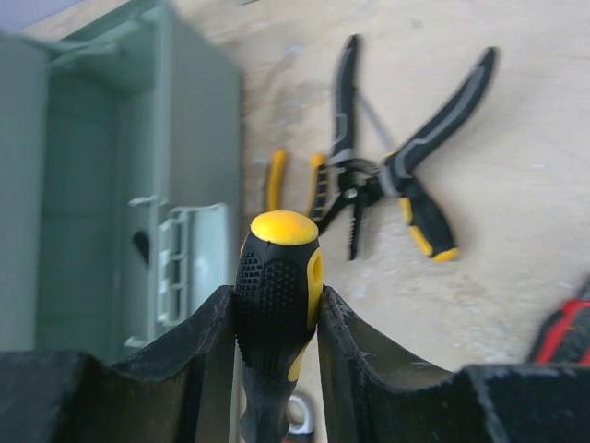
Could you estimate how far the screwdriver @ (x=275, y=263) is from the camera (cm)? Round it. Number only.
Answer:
12
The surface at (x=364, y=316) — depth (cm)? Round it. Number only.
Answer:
30
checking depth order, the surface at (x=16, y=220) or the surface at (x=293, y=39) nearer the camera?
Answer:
surface at (x=16, y=220)
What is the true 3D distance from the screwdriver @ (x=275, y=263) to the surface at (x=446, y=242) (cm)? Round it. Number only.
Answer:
17
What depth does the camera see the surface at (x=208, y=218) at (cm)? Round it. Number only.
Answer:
27
